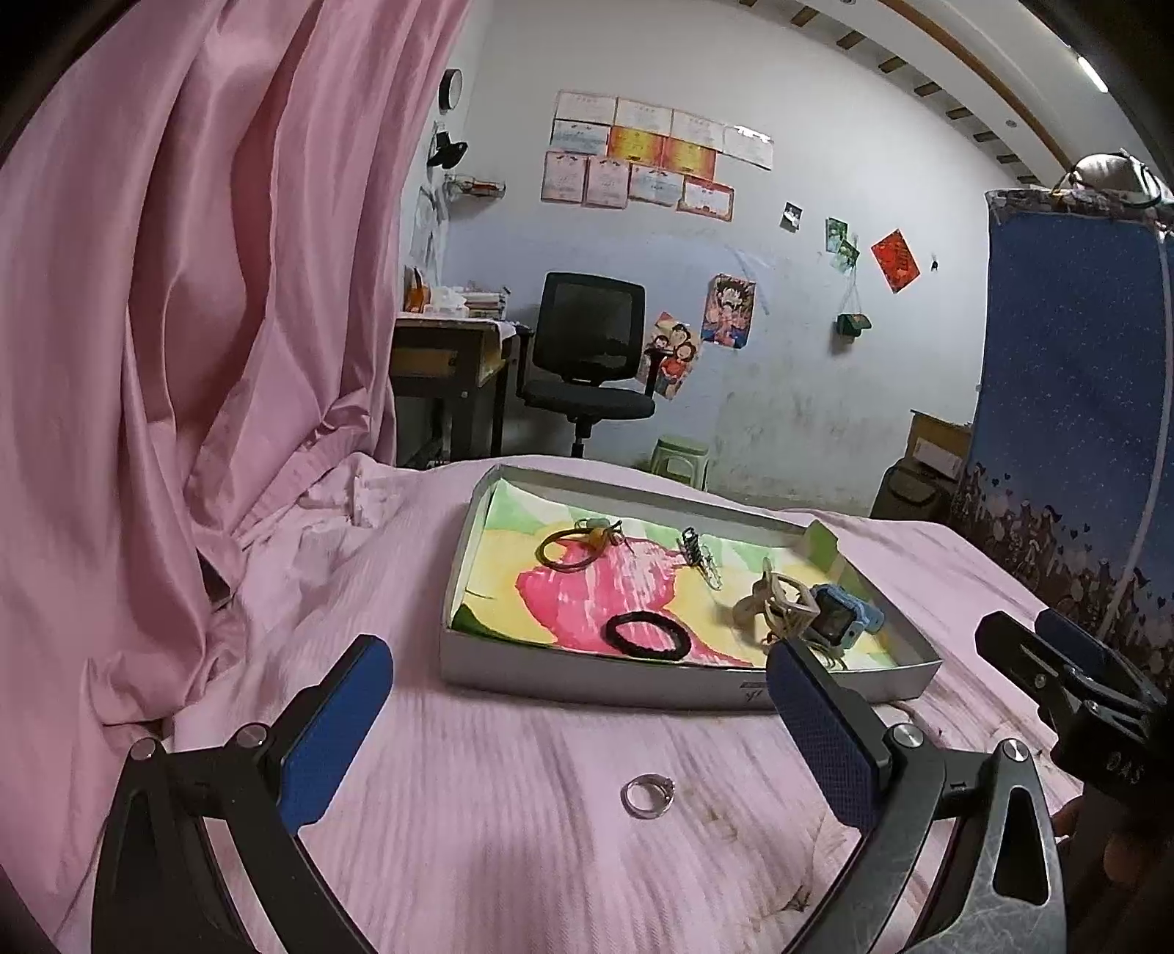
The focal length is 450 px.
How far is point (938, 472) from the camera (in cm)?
130.9
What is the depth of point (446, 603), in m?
0.208
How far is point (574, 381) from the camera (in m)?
1.951
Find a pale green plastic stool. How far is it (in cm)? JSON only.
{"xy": [679, 459], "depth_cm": 201.5}
